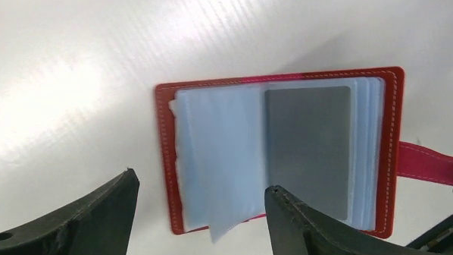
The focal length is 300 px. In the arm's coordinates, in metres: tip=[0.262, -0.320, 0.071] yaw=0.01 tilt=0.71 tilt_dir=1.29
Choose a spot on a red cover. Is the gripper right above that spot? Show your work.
Red cover: pixel (164, 94)
Going straight down, the gripper lands at: (184, 168)
Offset right in the picture ≈ -0.013 m
Offset up in the picture ≈ 0.049 m
Picture right, in the arm's axes = (cos(yaw), sin(yaw)) = (cos(0.01), sin(0.01)) = (1.000, 0.010)
Picture up, in the arm's axes = (-sin(yaw), cos(yaw)) = (-0.010, 1.000)
Move = offset right · picture right + offset up · picture up = -0.013 · (1.000, 0.010) + 0.049 · (-0.010, 1.000) = (-0.013, 0.049) m
Target = tip + move = (0.262, -0.320) + (-0.013, 0.049) = (0.249, -0.271) m
Length of the move = √((-0.013)² + 0.049²) = 0.051 m
Lined up (within 0.02 m)? 0.051 ≥ 0.02, so no
